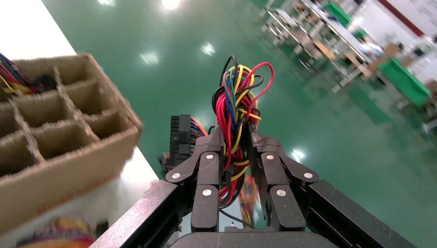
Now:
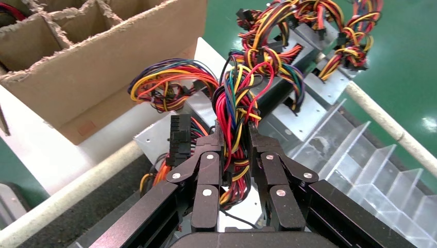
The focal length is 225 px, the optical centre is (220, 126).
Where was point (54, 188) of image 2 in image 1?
out of view
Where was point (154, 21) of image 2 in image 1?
[81, 160]
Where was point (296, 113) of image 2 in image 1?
out of view
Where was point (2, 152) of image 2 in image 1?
out of view
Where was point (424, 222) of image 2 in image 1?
out of view
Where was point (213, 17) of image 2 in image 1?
[170, 105]
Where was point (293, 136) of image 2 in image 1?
out of view
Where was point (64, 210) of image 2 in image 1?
out of view
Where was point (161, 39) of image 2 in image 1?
[87, 168]
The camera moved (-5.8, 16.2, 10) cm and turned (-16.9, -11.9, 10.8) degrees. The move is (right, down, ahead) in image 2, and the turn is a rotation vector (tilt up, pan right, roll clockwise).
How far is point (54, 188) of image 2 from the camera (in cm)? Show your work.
In image 1: out of view, so can't triangulate
Depth by eye ~ 49.4 cm
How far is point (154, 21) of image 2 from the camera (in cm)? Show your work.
In image 1: (81, 160)
Lens distortion: small
Corrected for the turn = (81, 160) rotated by (16.9, 11.9, -10.8) degrees = (142, 112)
Parallax in y = 112 - 21 = 91 px
Pixels from centre = 112 - 126 = -14 px
Depth = (focal length * move down - pixels from centre * move ahead) / parallax = (225 * 16.2 - (-14) * 10) / 91 = (3645 - (-140)) / 91 = 3785 / 91 = 41.6 cm
